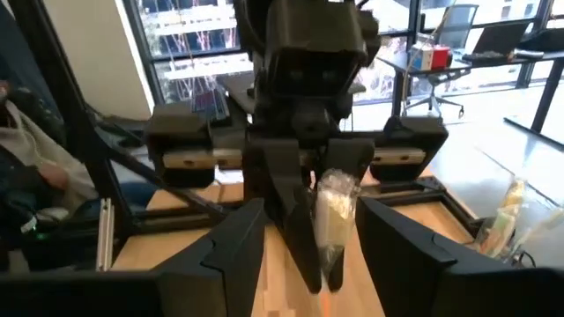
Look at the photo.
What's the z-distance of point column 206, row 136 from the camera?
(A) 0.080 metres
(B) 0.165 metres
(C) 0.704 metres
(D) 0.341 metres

(B) 0.165 metres

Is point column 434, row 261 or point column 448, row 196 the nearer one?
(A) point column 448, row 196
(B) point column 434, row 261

(B) point column 434, row 261

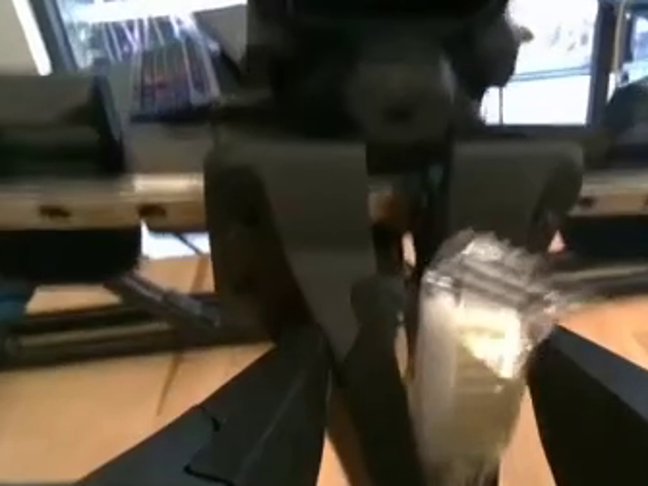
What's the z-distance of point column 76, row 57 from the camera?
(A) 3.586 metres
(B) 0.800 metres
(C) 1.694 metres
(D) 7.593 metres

(A) 3.586 metres

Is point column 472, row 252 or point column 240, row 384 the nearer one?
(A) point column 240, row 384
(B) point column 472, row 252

(A) point column 240, row 384

